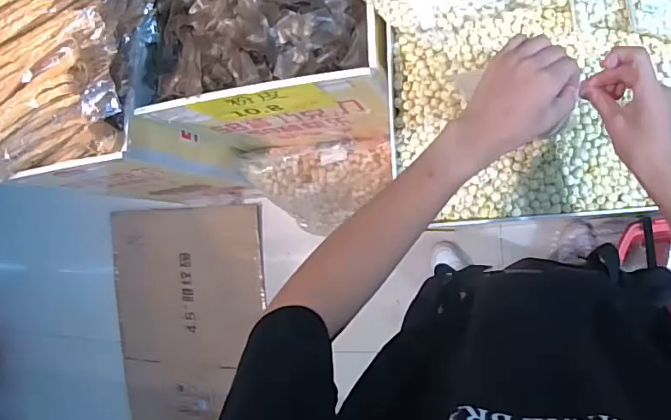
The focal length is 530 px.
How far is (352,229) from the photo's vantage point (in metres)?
0.417

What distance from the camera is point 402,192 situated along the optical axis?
0.419m

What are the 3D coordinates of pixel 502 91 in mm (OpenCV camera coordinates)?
(137, -100, 417)

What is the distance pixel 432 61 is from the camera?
26.58 inches

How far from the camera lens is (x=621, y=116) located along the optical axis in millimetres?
402

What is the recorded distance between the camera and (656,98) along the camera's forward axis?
0.377m

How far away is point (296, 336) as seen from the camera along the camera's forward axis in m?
0.376

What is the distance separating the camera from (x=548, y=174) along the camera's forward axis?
619mm

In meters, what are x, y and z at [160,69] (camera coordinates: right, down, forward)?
(-0.297, -0.219, 0.812)

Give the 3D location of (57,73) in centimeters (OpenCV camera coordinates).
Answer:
(-43.4, -19.0, 69.8)

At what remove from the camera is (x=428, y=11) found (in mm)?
641

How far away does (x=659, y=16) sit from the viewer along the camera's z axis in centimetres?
53.3
